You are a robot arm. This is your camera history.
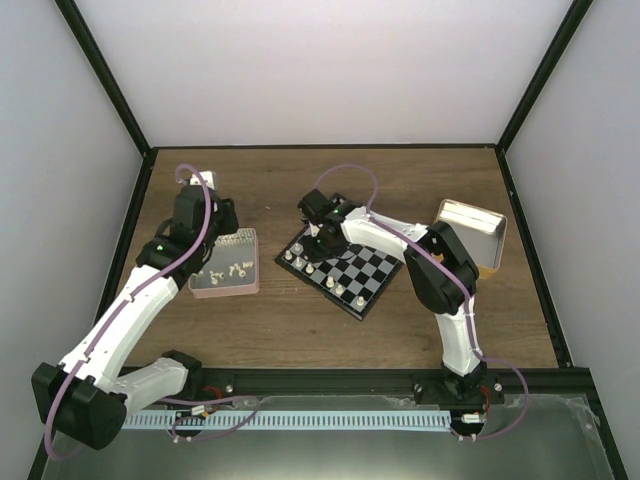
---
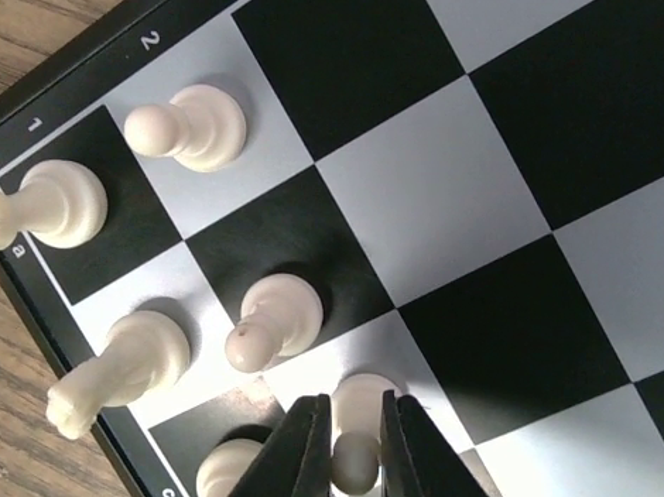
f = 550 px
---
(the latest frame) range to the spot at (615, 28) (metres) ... 0.087
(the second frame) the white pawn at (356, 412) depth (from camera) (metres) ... 0.102
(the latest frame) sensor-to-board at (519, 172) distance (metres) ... 0.095
